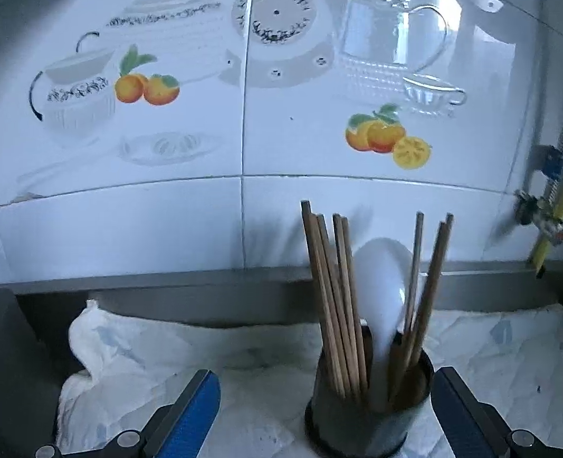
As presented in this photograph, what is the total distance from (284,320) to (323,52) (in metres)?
0.295

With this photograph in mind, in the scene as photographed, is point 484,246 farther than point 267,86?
Yes

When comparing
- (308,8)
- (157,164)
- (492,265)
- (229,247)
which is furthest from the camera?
(492,265)

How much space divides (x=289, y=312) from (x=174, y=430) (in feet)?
0.984

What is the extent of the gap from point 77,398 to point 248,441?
22.2 centimetres

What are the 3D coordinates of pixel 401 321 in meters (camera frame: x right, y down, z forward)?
(0.113, 0.087, 0.285)

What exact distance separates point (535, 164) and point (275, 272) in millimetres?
377

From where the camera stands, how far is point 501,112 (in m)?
0.307

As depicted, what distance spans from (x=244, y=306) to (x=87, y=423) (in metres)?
0.241

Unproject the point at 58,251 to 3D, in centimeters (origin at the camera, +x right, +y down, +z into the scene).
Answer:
(-27.2, 1.4, 32.9)

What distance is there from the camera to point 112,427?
0.280m

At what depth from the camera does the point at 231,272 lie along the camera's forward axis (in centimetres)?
36.3

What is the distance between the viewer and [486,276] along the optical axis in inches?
15.19

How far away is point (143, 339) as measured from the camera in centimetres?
35.2

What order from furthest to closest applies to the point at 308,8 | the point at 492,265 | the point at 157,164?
1. the point at 492,265
2. the point at 157,164
3. the point at 308,8

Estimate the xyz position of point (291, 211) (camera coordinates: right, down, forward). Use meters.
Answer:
(0.010, -0.019, 0.348)

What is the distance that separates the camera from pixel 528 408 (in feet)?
0.946

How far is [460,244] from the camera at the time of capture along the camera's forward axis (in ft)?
1.280

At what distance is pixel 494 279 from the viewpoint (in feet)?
1.278

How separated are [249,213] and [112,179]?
0.500ft

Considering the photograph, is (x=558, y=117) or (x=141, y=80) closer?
(x=141, y=80)

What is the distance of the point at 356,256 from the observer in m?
0.320
